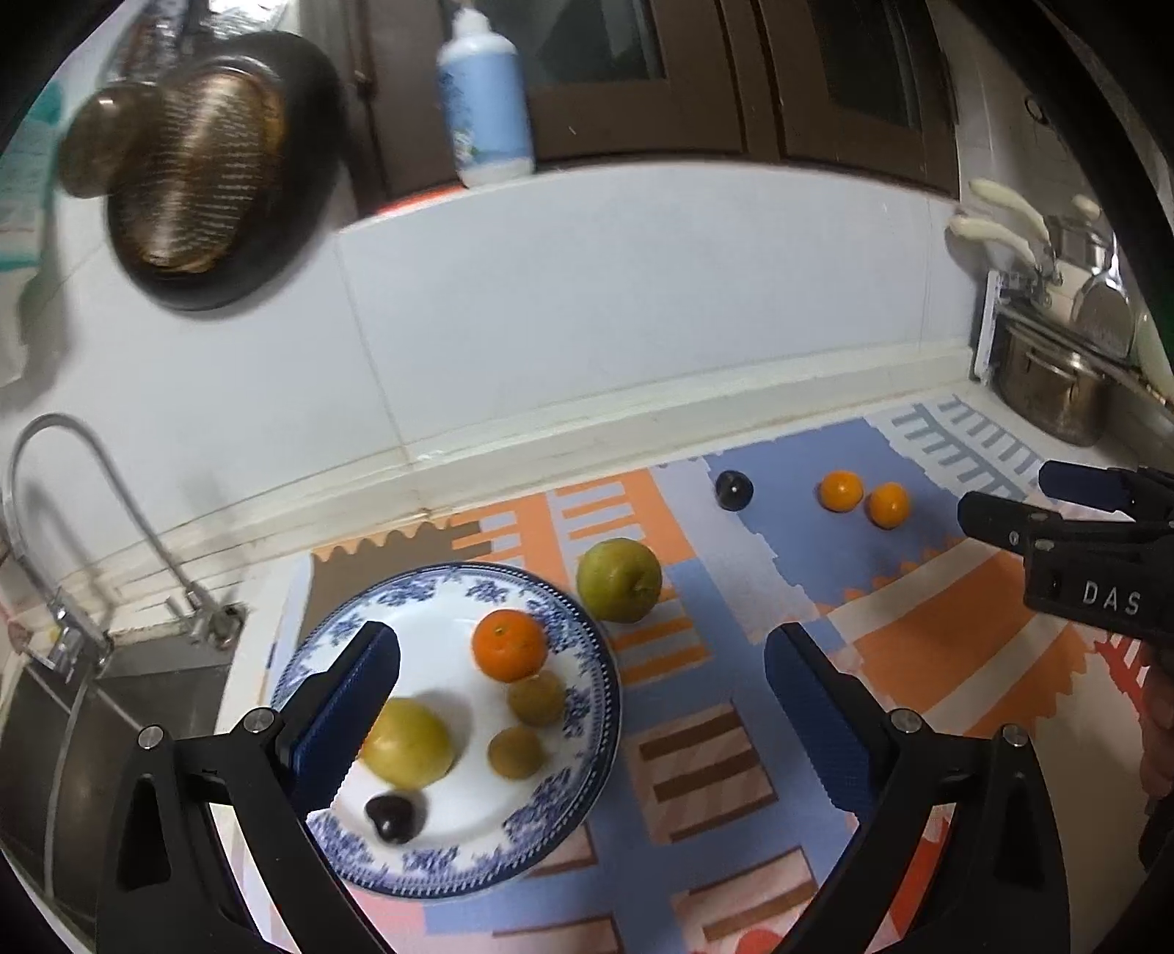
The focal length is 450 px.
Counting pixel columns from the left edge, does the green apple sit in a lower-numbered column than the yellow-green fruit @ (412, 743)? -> no
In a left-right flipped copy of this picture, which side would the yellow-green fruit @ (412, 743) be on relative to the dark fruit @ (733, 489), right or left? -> right
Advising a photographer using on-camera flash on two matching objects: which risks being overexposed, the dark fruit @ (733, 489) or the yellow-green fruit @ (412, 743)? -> the yellow-green fruit
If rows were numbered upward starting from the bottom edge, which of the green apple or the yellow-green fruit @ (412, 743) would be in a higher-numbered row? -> the green apple
